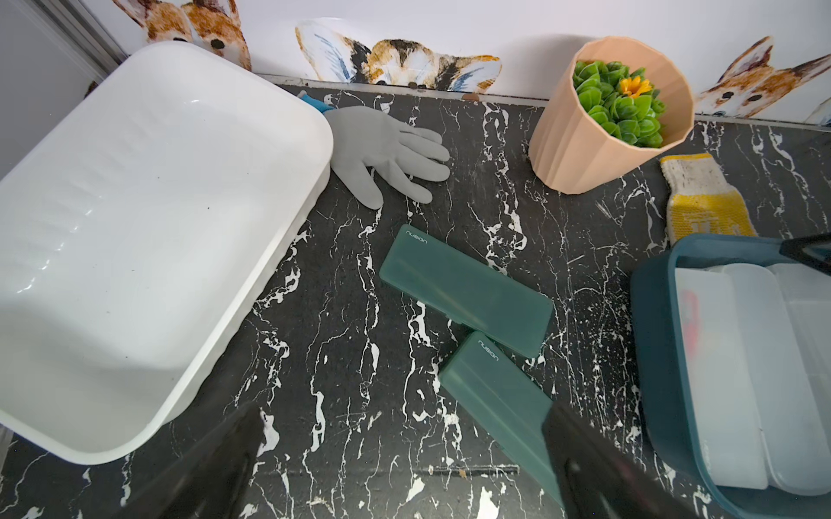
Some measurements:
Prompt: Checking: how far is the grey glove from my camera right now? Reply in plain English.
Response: Maybe 36.2 cm.

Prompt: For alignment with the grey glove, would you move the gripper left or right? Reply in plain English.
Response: I'm going with left.

